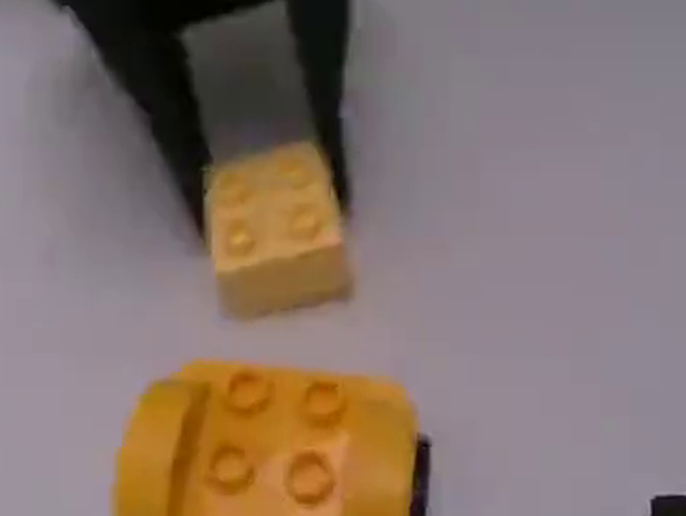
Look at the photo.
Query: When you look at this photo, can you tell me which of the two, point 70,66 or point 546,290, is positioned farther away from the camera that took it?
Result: point 70,66
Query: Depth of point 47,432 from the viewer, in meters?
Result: 0.172
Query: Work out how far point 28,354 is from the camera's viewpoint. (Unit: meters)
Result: 0.185
